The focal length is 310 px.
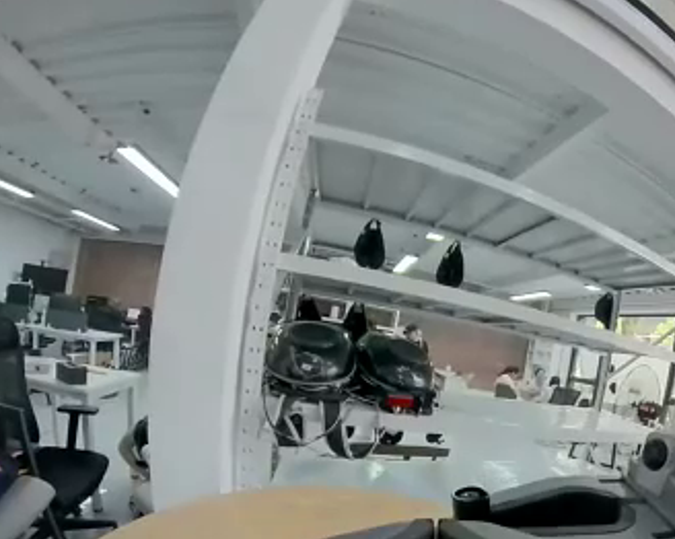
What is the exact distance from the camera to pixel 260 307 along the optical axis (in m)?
0.916

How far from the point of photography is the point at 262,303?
0.919 meters

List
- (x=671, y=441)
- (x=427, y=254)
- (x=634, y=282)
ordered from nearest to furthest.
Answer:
1. (x=671, y=441)
2. (x=634, y=282)
3. (x=427, y=254)

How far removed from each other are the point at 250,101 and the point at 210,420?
0.860 metres

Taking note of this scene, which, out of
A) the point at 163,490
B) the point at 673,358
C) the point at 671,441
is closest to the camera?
the point at 671,441

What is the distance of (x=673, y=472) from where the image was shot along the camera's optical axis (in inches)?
2.92

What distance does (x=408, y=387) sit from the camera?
3.003ft

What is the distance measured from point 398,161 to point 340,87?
147.4cm

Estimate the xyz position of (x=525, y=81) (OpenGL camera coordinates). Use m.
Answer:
(1.007, 1.202, -1.607)

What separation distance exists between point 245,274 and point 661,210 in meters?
3.317

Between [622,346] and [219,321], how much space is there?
1487mm

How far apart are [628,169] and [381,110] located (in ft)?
6.294

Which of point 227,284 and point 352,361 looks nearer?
point 227,284

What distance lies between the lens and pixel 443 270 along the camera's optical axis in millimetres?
1552

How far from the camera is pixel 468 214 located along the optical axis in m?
1.332

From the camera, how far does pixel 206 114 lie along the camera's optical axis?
897mm

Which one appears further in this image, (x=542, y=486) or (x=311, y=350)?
(x=311, y=350)

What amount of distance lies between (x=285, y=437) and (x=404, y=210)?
1141 millimetres

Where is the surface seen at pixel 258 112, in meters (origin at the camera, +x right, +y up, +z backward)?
(-0.230, 0.439, -0.901)

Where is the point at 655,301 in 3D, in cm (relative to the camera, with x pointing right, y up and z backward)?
(502.5, -14.2, -340.0)

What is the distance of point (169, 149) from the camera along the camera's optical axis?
3416 millimetres

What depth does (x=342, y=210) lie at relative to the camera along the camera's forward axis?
161.2 cm
